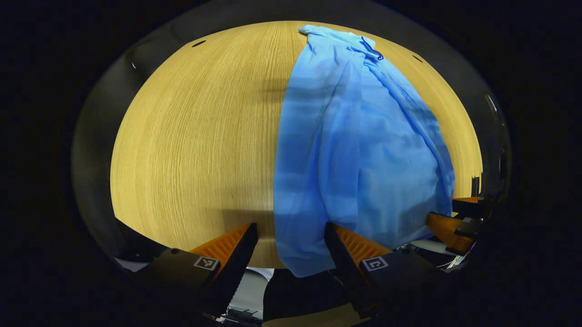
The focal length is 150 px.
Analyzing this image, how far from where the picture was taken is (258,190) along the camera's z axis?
0.149 m

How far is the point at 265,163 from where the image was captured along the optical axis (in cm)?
15.3

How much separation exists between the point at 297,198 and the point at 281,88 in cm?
15.8

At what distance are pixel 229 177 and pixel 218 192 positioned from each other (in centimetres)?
2.5

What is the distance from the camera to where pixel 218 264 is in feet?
0.209

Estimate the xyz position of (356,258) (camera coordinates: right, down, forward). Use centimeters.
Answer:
(4.6, 7.3, 7.6)

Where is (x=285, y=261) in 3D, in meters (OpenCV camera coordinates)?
(-0.007, 0.118, 0.130)

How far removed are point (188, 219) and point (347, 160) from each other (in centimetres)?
20.9

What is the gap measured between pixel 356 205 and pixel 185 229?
215 millimetres

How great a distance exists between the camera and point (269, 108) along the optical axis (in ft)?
0.535

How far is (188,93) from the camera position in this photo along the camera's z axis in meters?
0.176

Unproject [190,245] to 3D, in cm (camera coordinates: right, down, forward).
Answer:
(-14.0, 12.3, 13.6)

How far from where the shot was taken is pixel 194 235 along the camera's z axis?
0.139m

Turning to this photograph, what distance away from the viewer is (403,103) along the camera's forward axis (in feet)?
0.510

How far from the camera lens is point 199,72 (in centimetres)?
18.9

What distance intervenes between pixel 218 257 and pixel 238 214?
0.234ft

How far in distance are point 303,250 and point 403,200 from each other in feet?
0.445

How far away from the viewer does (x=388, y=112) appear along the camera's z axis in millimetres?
156
